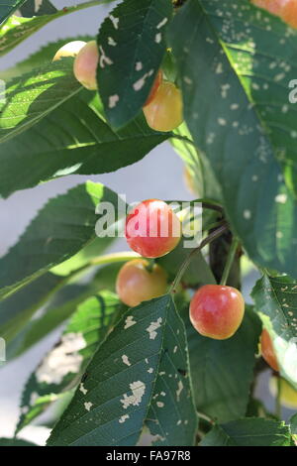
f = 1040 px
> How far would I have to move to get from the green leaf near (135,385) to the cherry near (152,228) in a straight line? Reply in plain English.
It comes to 0.055 m.
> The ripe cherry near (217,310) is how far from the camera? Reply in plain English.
It's about 0.364 m away.
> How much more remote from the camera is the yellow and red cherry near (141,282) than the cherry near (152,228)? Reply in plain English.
Looks like 0.073 m.
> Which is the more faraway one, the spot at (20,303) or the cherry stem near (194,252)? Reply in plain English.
The spot at (20,303) is the farther one.
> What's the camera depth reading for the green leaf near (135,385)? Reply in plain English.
Roughly 0.361 m.
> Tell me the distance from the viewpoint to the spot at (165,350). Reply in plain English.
Looks like 0.366 m.
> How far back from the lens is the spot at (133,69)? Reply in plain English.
That's 0.324 m.
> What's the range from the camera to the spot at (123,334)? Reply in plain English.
Looks like 0.372 m.
